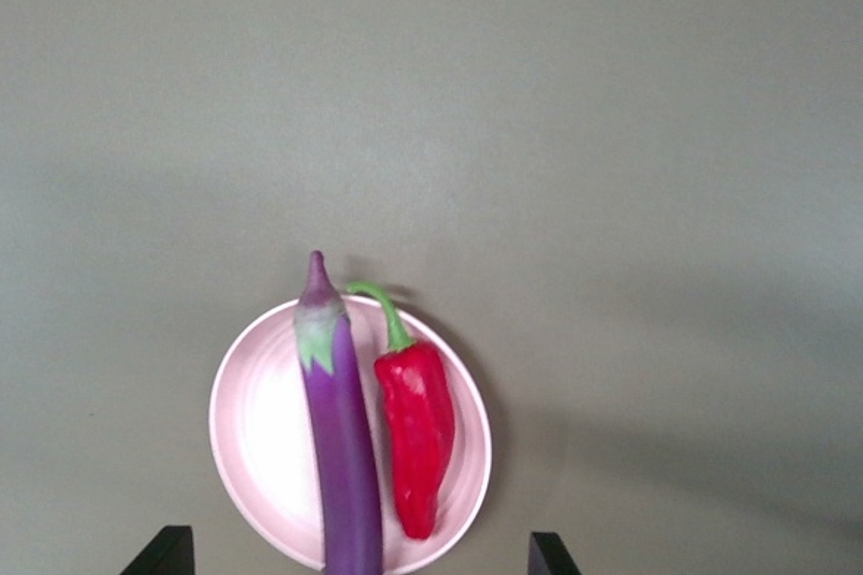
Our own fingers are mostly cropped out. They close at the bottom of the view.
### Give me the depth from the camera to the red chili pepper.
About 33.4 centimetres from the camera.

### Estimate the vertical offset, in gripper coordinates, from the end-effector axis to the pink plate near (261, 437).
You'd move 2.3 centimetres down.

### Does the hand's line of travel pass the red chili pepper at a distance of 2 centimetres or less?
no

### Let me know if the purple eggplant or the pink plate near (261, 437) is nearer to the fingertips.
Pretty sure it's the purple eggplant.

